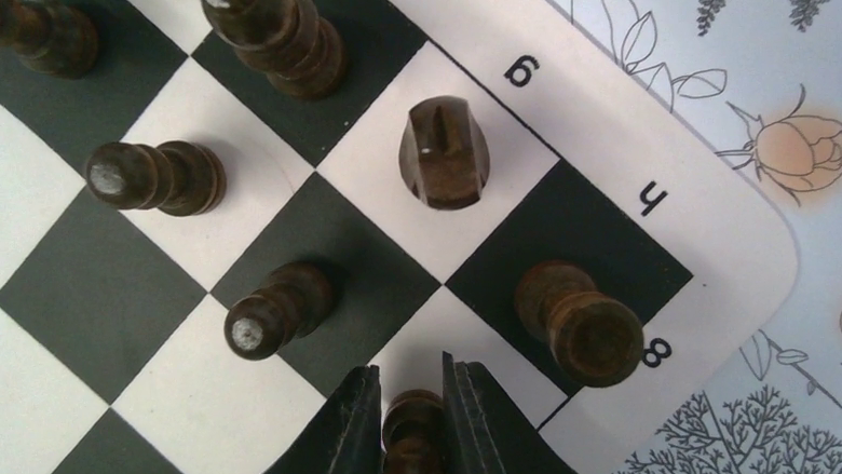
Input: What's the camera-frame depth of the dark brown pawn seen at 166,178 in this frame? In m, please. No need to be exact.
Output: ~0.08m
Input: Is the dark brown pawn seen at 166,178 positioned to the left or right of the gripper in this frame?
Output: left
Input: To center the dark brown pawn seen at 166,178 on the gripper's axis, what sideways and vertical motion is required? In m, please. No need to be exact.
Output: left: 0.05m, up: 0.04m
